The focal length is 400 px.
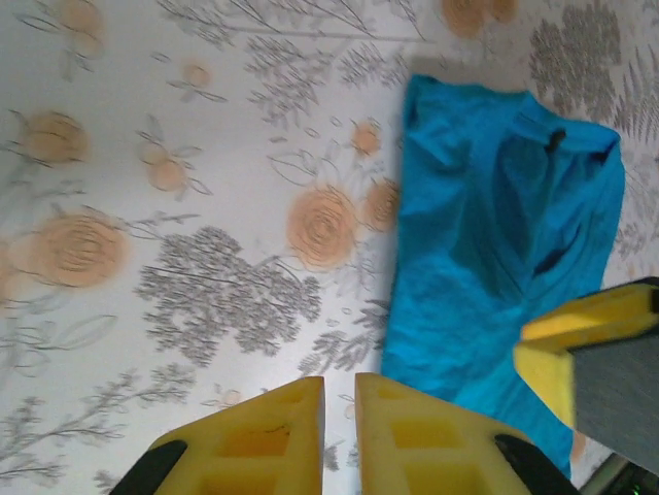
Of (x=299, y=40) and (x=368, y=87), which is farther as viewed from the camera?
(x=368, y=87)

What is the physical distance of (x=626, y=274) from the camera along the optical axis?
16.56 inches

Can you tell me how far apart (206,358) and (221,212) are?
64 millimetres

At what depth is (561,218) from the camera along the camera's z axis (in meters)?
0.30

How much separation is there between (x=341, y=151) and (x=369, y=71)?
0.05 meters

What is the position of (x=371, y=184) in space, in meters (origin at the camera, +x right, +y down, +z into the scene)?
(0.021, -0.035, 0.218)

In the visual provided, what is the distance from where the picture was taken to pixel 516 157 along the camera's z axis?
0.841ft

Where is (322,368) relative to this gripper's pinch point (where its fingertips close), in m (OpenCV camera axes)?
(-0.007, 0.029, 0.116)

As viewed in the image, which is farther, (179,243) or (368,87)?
(368,87)

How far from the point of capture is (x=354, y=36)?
205 mm

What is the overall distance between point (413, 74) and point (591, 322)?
0.531 ft

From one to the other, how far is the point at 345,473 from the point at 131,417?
4.90 inches

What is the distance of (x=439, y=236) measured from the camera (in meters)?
0.22

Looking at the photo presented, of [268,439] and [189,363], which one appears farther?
[189,363]

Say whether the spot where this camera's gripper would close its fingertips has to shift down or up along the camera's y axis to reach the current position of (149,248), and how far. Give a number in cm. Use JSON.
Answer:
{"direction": "up", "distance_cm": 3.4}

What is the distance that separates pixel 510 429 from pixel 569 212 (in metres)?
0.29

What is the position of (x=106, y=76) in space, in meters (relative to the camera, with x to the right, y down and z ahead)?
(-0.083, -0.063, 0.146)

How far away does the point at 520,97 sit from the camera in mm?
241

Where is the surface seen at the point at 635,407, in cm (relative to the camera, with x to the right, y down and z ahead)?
(11.6, 6.1, 15.2)

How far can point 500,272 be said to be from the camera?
0.789 feet

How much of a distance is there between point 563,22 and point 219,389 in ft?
1.19

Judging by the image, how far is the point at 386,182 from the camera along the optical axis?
0.736 ft

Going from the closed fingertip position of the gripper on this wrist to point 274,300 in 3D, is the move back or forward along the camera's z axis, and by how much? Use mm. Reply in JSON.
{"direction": "forward", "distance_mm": 98}

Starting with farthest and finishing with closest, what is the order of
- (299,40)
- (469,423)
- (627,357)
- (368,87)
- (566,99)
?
(566,99) > (368,87) > (299,40) > (627,357) > (469,423)

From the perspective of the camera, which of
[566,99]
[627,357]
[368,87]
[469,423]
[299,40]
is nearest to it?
[469,423]

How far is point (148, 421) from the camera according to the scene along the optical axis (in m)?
0.16

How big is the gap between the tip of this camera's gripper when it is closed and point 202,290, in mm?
98
